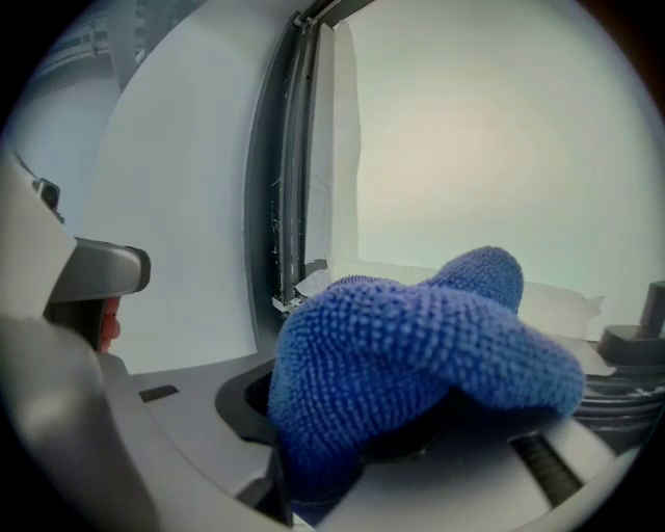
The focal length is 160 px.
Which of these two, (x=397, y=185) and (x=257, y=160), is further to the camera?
(x=257, y=160)

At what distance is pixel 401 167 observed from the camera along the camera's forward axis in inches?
6.26

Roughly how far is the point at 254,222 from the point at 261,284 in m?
0.092

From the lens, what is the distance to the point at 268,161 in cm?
20.4

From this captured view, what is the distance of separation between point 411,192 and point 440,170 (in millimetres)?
38

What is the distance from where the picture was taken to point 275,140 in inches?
7.79

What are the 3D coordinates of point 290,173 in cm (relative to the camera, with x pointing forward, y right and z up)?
(19.2, -6.0, 12.7)

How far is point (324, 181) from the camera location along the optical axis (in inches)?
8.93

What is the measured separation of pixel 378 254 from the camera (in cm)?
19.4

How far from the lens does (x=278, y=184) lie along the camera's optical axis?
0.194 meters

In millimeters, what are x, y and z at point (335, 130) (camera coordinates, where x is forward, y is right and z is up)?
(223, 1, 235)

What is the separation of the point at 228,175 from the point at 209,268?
0.488 ft

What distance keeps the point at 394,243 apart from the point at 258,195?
7.85 inches

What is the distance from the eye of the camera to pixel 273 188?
0.203 m

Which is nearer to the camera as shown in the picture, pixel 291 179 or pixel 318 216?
pixel 291 179

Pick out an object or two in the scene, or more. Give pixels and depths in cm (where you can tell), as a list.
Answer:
- cloth (415, 349)
- dark frame channel (287, 177): 19.2 cm

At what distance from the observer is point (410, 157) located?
0.489 ft

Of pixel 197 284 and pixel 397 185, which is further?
pixel 197 284
